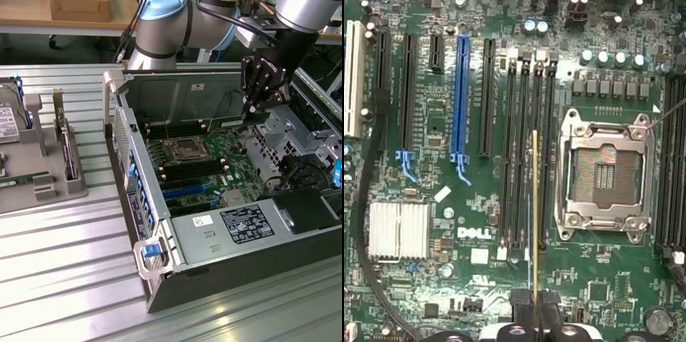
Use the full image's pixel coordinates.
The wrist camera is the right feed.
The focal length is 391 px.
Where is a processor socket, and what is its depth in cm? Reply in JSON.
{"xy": [605, 175], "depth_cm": 30.6}
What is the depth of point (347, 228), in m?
0.31
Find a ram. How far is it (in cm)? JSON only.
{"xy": [547, 160], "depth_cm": 30.6}
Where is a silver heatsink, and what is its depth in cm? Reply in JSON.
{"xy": [399, 229], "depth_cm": 30.0}
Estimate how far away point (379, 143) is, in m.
0.29
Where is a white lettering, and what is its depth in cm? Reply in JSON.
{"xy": [471, 231], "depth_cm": 30.7}
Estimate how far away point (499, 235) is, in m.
0.31
